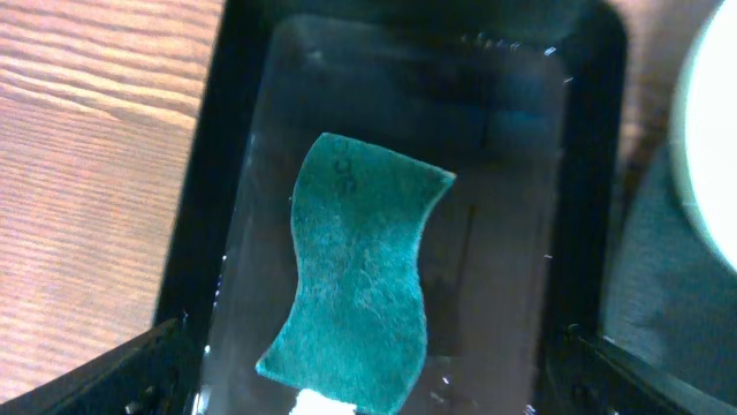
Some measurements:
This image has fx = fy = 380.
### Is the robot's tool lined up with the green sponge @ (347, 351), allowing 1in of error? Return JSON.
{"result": false}

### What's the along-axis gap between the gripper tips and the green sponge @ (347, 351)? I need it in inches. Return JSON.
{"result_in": 2.0}

